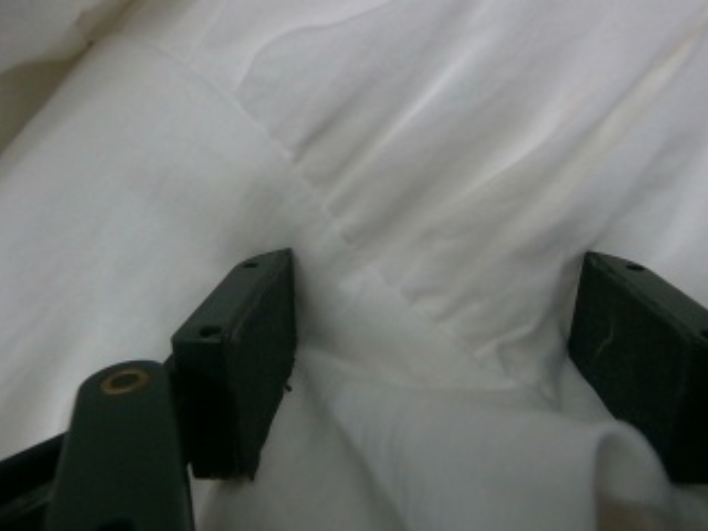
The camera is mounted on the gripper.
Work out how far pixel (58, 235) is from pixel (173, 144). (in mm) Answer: Approx. 43mm
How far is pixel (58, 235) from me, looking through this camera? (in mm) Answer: Approx. 148mm
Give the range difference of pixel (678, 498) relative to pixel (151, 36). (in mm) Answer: Approx. -96mm
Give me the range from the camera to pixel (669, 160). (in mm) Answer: Approx. 118mm
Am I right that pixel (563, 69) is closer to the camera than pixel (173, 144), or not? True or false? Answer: True
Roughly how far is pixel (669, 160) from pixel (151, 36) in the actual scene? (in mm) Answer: Approx. 171mm
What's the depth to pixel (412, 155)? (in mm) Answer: Approx. 132mm
